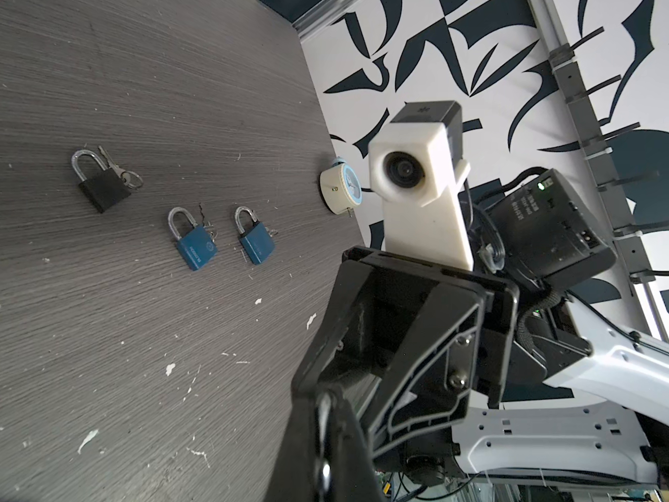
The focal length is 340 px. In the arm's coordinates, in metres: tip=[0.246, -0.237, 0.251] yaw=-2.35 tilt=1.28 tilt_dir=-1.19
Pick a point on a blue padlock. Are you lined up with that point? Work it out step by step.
Blue padlock: at (257, 242)
Where the gripper would land, going straight down: (0, 457)
Offset right in the picture: about 0.171 m
Offset up in the picture: about 0.225 m
Picture right, in the arm's axes = (cos(yaw), sin(yaw)) = (cos(-2.35), sin(-2.35)) = (-0.703, -0.711)
Picture up, in the arm's axes = (-sin(yaw), cos(yaw)) = (0.711, -0.703)
Move = offset right * picture right + offset up * picture up = 0.171 * (-0.703, -0.711) + 0.225 * (0.711, -0.703) = (0.040, -0.280) m
New position = tip + move = (0.246, -0.237) + (0.040, -0.280) = (0.286, -0.517) m
Distance to move = sqrt(0.040^2 + (-0.280)^2) = 0.283 m
Lined up (within 0.02 m)? 0.283 >= 0.02, so no
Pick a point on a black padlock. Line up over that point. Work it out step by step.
Black padlock: at (102, 187)
Where the gripper would land, going straight down: (0, 457)
Offset right in the picture: about -0.013 m (measured parallel to the ground, though from here the point appears right of the landing spot)
Offset up in the picture: about 0.187 m
Picture right, in the arm's axes = (cos(yaw), sin(yaw)) = (cos(-2.35), sin(-2.35)) = (-0.703, -0.711)
Picture up, in the arm's axes = (-sin(yaw), cos(yaw)) = (0.711, -0.703)
Move = offset right * picture right + offset up * picture up = -0.013 * (-0.703, -0.711) + 0.187 * (0.711, -0.703) = (0.142, -0.122) m
New position = tip + move = (0.246, -0.237) + (0.142, -0.122) = (0.388, -0.359) m
Distance to move = sqrt(0.142^2 + (-0.122)^2) = 0.187 m
Lined up before the move (within 0.02 m)? 0.187 >= 0.02, so no
